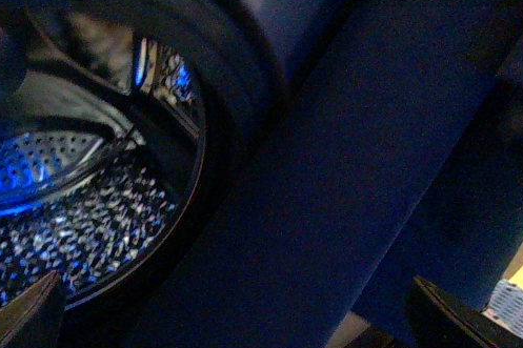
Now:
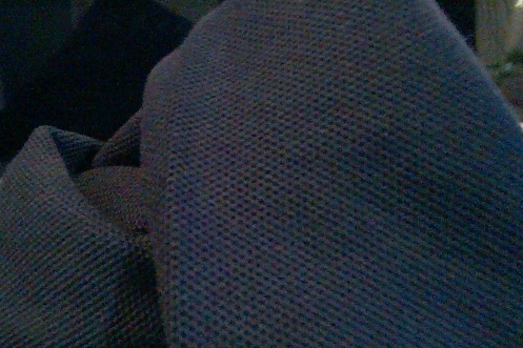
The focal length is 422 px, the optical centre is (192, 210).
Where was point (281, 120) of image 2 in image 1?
out of view
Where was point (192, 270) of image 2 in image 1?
out of view
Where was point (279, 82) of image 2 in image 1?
out of view
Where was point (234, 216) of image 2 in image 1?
out of view
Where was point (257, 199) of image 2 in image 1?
out of view
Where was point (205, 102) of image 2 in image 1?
out of view
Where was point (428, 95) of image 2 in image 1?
out of view
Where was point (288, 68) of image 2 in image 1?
out of view
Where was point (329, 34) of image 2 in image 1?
out of view
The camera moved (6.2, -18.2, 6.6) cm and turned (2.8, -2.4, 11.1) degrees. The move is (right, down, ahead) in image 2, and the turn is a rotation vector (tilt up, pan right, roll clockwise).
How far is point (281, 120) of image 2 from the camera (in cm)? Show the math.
In image 1: out of view, so can't triangulate
Depth by eye ~ 5.9 cm
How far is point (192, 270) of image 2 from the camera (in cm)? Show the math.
In image 1: out of view, so can't triangulate
Depth by eye ~ 5.7 cm
